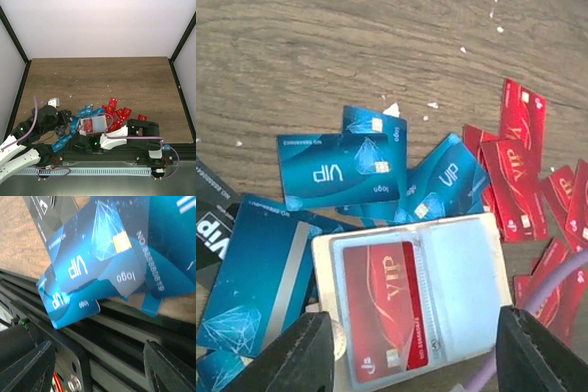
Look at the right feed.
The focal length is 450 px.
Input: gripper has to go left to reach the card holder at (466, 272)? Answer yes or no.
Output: No.
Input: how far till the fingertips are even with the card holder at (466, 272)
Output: 20.7 centimeters along the approach axis.
